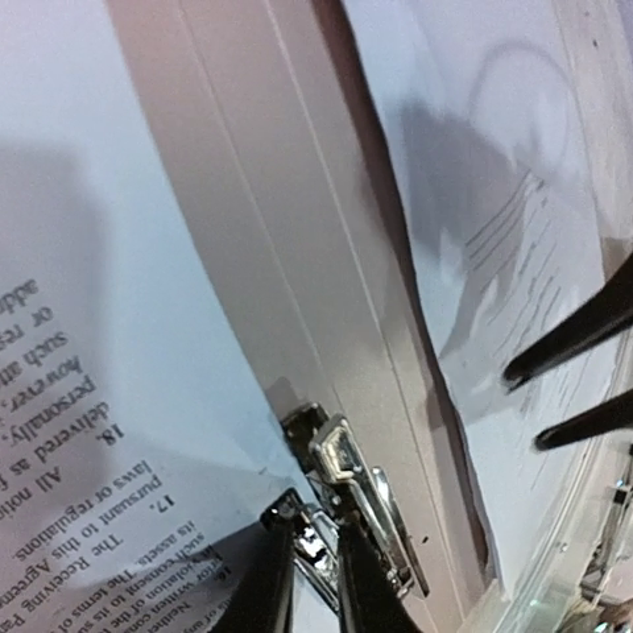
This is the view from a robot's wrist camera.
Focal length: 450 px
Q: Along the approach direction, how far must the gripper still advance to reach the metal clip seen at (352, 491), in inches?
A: 0.4
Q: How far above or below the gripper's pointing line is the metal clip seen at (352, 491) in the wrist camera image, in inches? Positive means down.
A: -0.2
